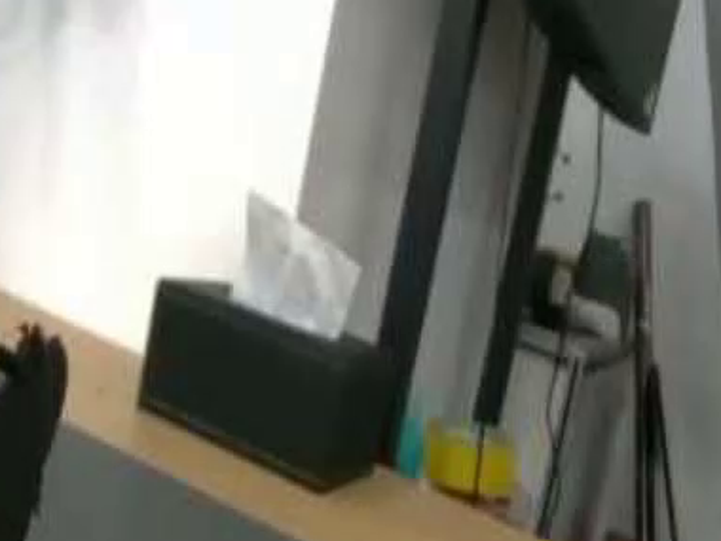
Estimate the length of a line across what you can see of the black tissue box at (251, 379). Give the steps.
Actual size ≈ 22.9 cm
Endpoints: (148, 338), (382, 432)
Size in pixels = √((382 - 148)² + (432 - 338)²) = 252 px
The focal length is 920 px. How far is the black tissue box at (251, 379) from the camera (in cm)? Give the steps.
Depth = focal length · actual size / size in pixels = 920 · 22.9 / 252 = 83.6 cm
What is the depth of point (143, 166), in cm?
106.3
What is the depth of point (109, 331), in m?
1.094
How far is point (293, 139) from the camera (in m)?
0.986
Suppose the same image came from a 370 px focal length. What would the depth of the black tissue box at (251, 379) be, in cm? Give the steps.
Depth = focal length · actual size / size in pixels = 370 · 22.9 / 252 = 33.6 cm
